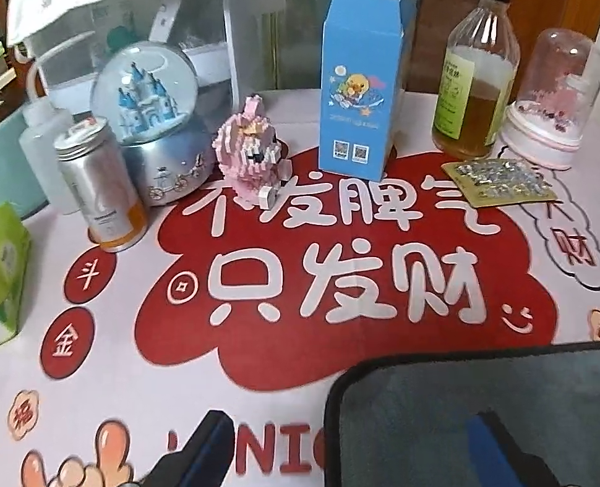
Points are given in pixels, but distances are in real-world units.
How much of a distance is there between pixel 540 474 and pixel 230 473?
178 mm

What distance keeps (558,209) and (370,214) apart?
0.211 m

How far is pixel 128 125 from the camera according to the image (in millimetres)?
306

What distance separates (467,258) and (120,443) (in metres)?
0.297

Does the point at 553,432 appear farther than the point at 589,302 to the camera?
No

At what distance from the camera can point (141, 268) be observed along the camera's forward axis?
0.304 meters

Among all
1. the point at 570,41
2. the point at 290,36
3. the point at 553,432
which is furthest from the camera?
the point at 290,36

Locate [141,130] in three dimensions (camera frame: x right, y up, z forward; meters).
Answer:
(-0.143, 0.106, 0.313)

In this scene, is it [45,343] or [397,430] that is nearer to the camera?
[397,430]

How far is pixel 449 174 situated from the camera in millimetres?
366

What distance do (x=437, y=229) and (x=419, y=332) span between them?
10.9 centimetres

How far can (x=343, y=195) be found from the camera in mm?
351

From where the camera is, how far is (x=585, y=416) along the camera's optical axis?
0.591ft

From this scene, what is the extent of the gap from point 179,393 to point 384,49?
290 mm

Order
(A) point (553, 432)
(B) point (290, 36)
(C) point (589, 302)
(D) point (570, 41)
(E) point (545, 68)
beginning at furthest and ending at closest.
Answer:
(B) point (290, 36) → (E) point (545, 68) → (D) point (570, 41) → (C) point (589, 302) → (A) point (553, 432)

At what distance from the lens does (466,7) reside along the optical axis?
1.498ft

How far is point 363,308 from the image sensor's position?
0.263m

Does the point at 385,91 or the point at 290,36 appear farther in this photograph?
the point at 290,36

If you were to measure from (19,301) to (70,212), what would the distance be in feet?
0.394

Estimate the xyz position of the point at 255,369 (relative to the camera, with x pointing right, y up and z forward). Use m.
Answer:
(-0.030, -0.080, 0.235)

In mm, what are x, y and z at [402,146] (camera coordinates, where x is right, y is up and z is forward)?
(112, 113, 411)

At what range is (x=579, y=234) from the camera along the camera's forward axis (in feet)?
1.024

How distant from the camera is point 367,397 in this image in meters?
0.207
